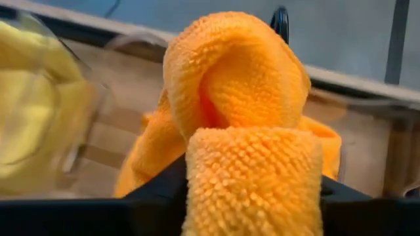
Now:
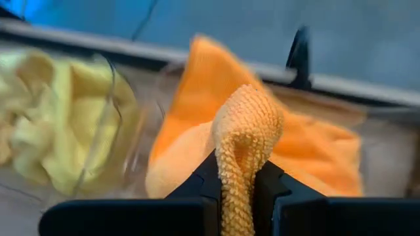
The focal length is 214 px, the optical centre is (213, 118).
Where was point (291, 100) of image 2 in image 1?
hidden
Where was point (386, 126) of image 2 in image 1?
[362, 120]
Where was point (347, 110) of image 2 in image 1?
[324, 102]
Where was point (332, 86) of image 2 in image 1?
[310, 75]
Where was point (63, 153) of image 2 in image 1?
out of view
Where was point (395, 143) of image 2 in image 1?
[370, 138]
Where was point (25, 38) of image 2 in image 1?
out of view
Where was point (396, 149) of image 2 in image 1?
[371, 145]
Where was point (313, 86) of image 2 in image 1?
hidden
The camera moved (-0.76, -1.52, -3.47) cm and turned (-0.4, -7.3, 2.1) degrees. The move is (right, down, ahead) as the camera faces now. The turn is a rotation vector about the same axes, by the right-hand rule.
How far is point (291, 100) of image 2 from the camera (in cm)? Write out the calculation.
Same point in image 1: hidden, so can't triangulate
Depth by eye ≈ 27.5 cm
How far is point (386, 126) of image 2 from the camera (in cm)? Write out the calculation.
Same point in image 1: (362, 120)
Lens distortion: small
Without the rotation = (362, 120) rotated by (0.4, 7.3, -2.1) degrees = (407, 112)
Parallax in x = 407 - 386 = 21 px
Pixels from centre = 407 - 213 = 194 px
Depth = (focal length · move right - pixels from centre · move ahead) / parallax = (214 · (-0.76) - 194 · (-3.47)) / 21 = (-162.64 - (-673.18)) / 21 = 510.54 / 21 = 24.3 cm
